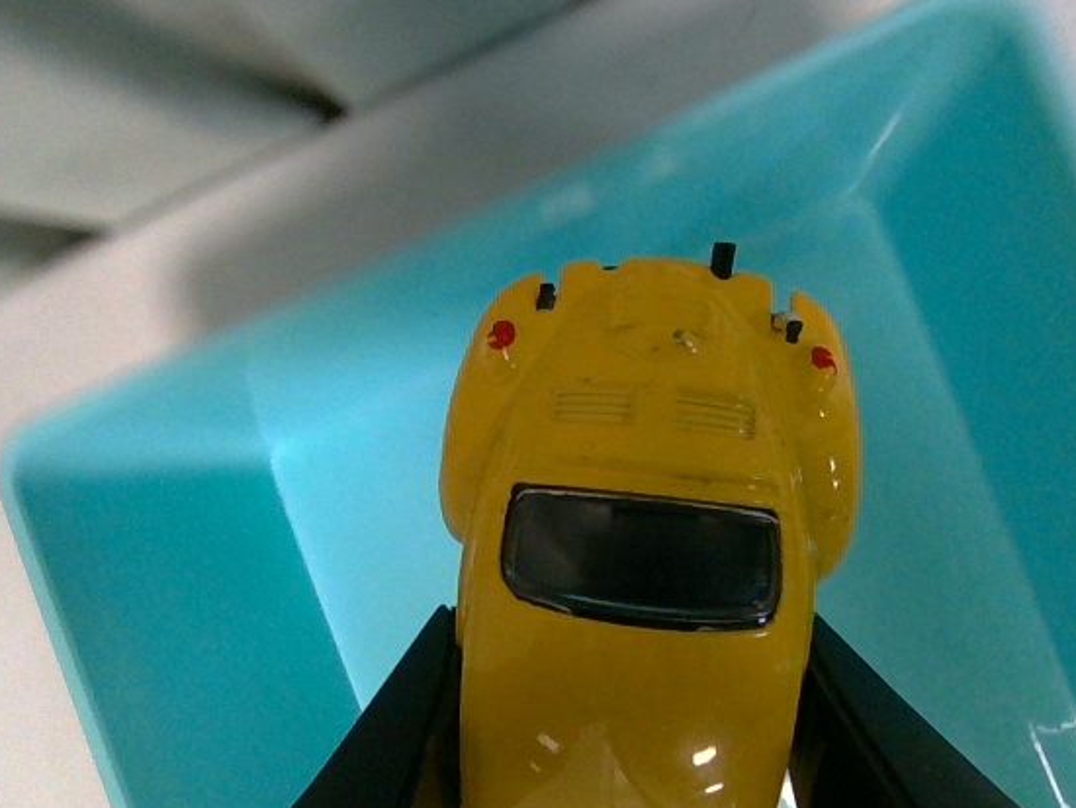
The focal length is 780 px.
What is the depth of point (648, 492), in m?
0.074
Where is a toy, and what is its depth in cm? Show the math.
Position in the image: (638, 617)
Endpoints: (462, 575), (820, 575)
Size in pixels = 820 - 462 = 358 px
Physical size: about 3.6 cm
Depth = focal length * physical size / size in pixels = 780 * 3.6 / 358 = 7.8 cm
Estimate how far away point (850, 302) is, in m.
0.246
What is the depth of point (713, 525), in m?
0.074
